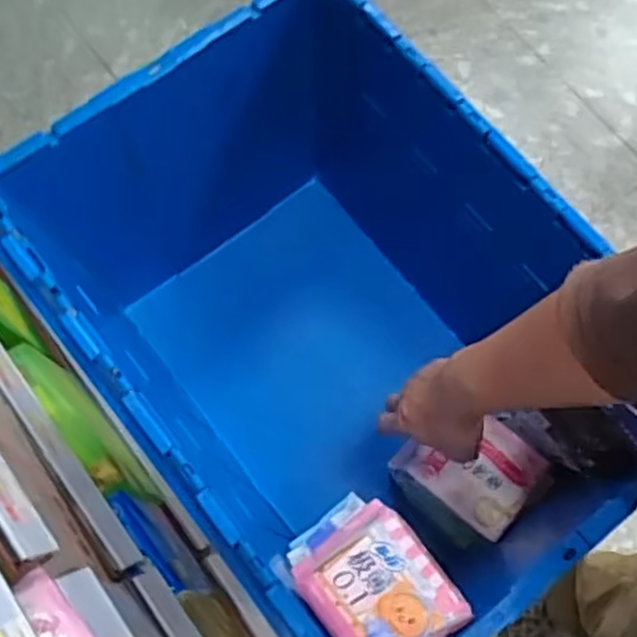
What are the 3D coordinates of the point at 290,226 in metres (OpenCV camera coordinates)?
(-0.039, -0.128, 1.040)

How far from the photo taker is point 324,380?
1.059 metres

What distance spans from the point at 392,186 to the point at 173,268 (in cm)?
32.2

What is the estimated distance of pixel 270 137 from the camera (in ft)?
3.024

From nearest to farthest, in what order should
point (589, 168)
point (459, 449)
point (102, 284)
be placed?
point (459, 449), point (102, 284), point (589, 168)

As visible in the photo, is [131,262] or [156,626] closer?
[156,626]

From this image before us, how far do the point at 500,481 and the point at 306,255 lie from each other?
1.462 feet

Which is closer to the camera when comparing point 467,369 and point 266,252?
point 467,369

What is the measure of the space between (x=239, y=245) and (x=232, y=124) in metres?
0.195

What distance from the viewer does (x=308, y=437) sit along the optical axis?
3.370 feet

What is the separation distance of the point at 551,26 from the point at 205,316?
130.5cm

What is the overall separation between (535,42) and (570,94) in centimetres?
17.7

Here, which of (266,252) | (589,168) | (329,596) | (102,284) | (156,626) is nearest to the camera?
(329,596)

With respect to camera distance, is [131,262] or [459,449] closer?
[459,449]

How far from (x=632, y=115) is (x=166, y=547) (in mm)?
1431

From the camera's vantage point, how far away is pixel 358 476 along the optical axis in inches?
38.44

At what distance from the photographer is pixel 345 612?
1.830 ft

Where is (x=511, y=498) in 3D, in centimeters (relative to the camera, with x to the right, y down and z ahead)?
(20.0, 18.7, 75.1)

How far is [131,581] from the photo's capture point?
0.862 meters

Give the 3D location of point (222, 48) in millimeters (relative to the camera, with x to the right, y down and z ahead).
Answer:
(-97, -273, 765)

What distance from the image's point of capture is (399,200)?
0.906 metres

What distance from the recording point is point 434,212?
0.852 metres

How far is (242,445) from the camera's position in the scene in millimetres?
973
